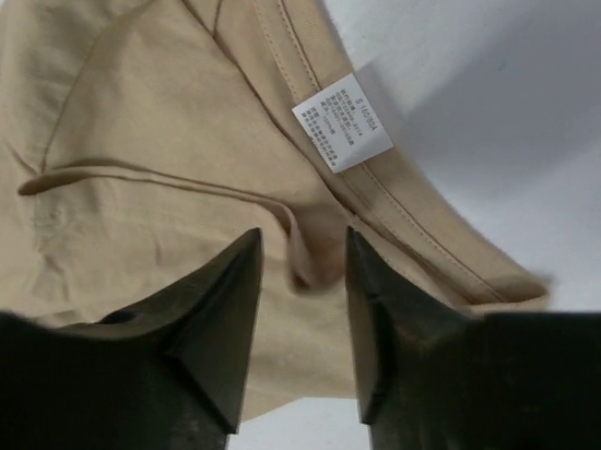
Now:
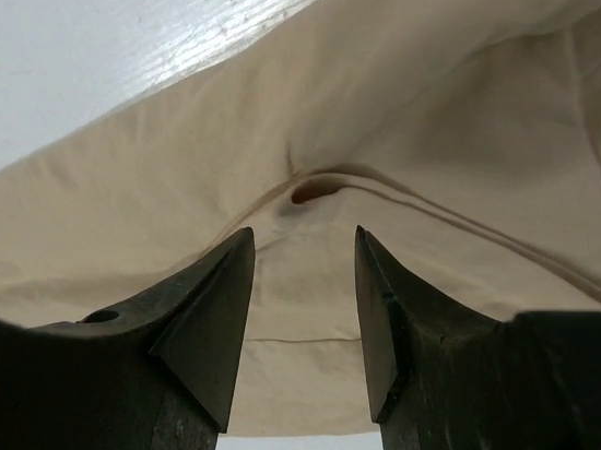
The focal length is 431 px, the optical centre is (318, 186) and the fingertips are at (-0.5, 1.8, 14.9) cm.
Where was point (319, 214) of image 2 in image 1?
[75, 205]
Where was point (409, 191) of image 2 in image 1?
[143, 169]
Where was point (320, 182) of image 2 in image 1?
[58, 176]
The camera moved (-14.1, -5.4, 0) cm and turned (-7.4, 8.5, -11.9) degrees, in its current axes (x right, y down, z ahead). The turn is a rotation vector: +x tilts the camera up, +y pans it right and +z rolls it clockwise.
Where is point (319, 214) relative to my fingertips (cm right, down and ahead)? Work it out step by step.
Match in image 1: (75, 205)
Lens distortion: small
Without the rotation = (75, 205) rotated by (7.4, -8.5, 11.9) degrees = (-13, 85)
Parallax in x = -13 - 319 = -332 px
Pixels from centre = -13 - 318 = -331 px
Depth = (focal length * move right - pixels from centre * move ahead) / parallax = (431 * (-14.1) - (-331) * 0) / (-332) = (-6077.1 - 0) / (-332) = -6077.1 / (-332) = 18.3 cm
Right of the camera = (x - centre x) * depth / focal length = (319 - 318) * 18.3 / 431 = 0.0 cm
Down from the camera = (y - centre y) * depth / focal length = (214 - 186) * 18.3 / 431 = 1.2 cm
From the fingertips = (right, down, depth) - fingertips = (0.0, 1.2, 18.3) - (-0.5, 1.8, 14.9) = (0.5, -0.6, 3.4) cm
Would closing now pinch that exact spot? no
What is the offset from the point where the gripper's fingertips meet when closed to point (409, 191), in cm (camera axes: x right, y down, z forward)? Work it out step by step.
Match in image 1: (143, 169)
Lens distortion: small
Without the rotation = (143, 169) rotated by (7.4, -8.5, 11.9) degrees = (73, 63)
Parallax in x = 73 - 409 = -336 px
Pixels from centre = 73 - 318 = -245 px
Depth = (focal length * move right - pixels from centre * move ahead) / parallax = (431 * (-14.1) - (-245) * 0) / (-336) = (-6077.1 - 0) / (-336) = -6077.1 / (-336) = 18.1 cm
Right of the camera = (x - centre x) * depth / focal length = (409 - 318) * 18.1 / 431 = 3.8 cm
Down from the camera = (y - centre y) * depth / focal length = (191 - 186) * 18.1 / 431 = 0.2 cm
From the fingertips = (right, down, depth) - fingertips = (3.8, 0.2, 18.1) - (-0.5, 1.8, 14.9) = (4.3, -1.6, 3.2) cm
Would closing now pinch that exact spot? no
